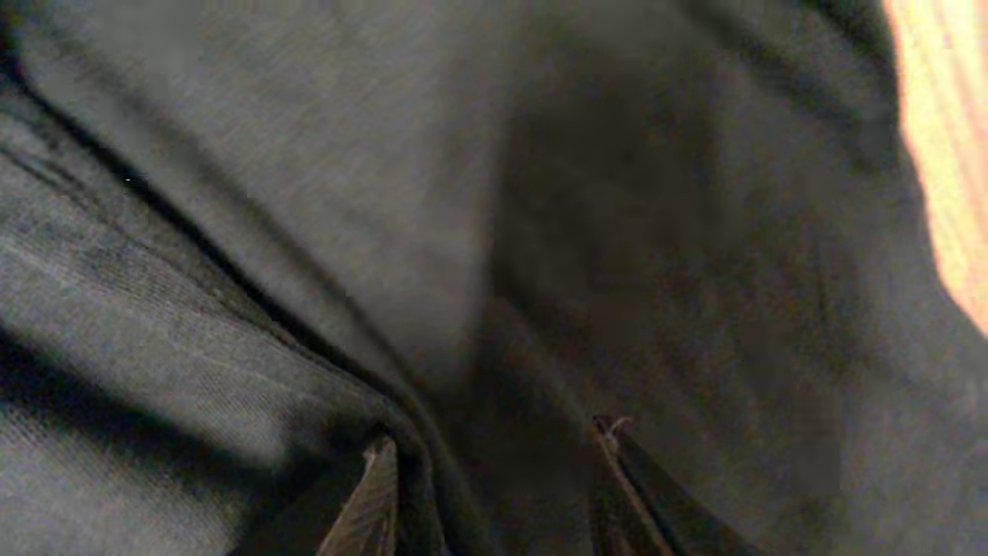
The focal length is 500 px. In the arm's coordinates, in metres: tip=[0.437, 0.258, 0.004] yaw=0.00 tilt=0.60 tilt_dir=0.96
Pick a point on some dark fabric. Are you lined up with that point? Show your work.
Dark fabric: at (457, 223)
Spot straight below the gripper: (468, 443)
Offset right in the picture ≈ -0.004 m
Offset up in the picture ≈ 0.046 m
Picture right, in the arm's axes = (cos(yaw), sin(yaw)) = (cos(0.00), sin(0.00)) = (1.000, 0.000)
Picture up, in the arm's axes = (-sin(yaw), cos(yaw)) = (0.000, 1.000)
Move = offset right × picture right + offset up × picture up = -0.004 × (1.000, 0.000) + 0.046 × (0.000, 1.000) = (-0.004, 0.046) m
Goal = tip + move = (0.437, 0.258) + (-0.004, 0.046) = (0.433, 0.304) m
Length of the move = √((-0.004)² + 0.046²) = 0.046 m
Lined up (within 0.02 m)? 0.046 ≥ 0.02, so no
